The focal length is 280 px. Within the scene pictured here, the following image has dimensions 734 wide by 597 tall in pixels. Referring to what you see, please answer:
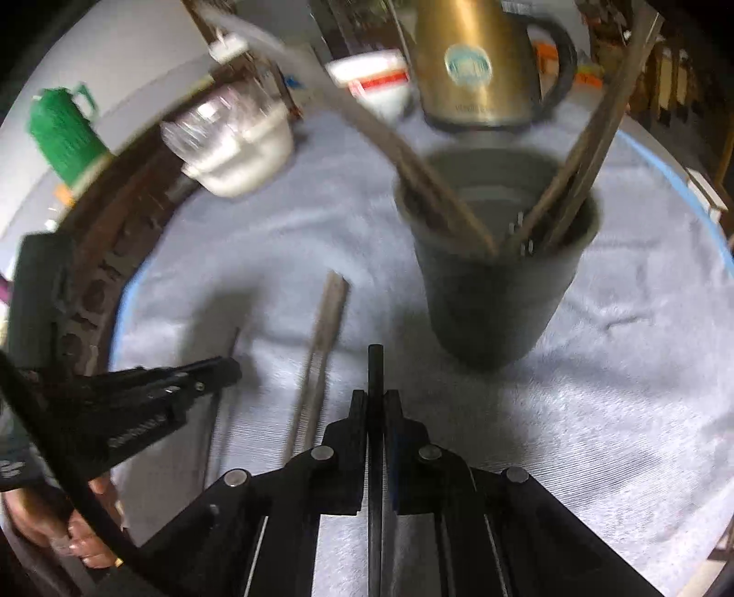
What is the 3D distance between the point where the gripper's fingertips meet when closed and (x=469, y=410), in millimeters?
56

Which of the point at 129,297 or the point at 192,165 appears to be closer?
the point at 192,165

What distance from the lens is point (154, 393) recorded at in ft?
0.330

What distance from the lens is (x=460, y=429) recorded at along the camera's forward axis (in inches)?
5.53

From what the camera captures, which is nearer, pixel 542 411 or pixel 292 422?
pixel 542 411

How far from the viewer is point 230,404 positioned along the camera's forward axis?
18.9 centimetres

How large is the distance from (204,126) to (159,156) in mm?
255

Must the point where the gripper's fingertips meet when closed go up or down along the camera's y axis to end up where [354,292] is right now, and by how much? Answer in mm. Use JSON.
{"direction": "up", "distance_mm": 59}

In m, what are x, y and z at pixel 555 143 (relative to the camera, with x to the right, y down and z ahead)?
(0.223, -0.217, 0.235)

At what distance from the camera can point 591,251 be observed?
6.41 inches

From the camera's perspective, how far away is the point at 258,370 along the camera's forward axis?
19.6 cm

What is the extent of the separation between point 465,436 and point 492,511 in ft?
0.262

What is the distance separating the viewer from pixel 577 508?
9.7 cm

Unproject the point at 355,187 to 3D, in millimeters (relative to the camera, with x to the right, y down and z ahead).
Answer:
(-17, -144, 272)

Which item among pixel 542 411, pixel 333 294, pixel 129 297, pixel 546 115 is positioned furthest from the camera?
pixel 129 297

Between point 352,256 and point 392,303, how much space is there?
60 millimetres

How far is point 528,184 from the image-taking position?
9.7 cm

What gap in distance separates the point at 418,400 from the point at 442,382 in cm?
1.7

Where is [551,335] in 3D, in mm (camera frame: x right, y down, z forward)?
(110, 7, 148)

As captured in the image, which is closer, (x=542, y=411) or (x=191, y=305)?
(x=542, y=411)

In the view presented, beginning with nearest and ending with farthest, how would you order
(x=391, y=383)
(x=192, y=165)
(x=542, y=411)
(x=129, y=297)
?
(x=542, y=411) < (x=391, y=383) < (x=192, y=165) < (x=129, y=297)

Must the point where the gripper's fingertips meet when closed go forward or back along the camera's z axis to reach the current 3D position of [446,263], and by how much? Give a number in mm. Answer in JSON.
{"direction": "back", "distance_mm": 46}

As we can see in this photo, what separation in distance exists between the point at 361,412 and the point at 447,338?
63 millimetres

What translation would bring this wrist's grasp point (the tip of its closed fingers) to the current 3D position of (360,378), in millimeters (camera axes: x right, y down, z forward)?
(-8, -3, 42)

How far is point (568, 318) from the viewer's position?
14.8 cm

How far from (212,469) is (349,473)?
0.161 meters

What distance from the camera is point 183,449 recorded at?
0.182m
